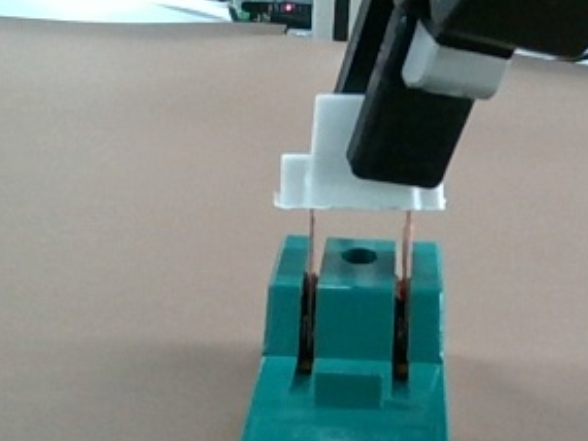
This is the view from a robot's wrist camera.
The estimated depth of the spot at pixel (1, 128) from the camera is 40 cm.
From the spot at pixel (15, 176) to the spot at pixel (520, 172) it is 22 cm.
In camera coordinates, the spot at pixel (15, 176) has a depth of 35 cm.
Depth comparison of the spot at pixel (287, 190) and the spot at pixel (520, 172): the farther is the spot at pixel (520, 172).
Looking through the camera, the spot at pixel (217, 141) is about 39 cm away.
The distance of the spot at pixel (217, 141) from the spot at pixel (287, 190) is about 21 cm.
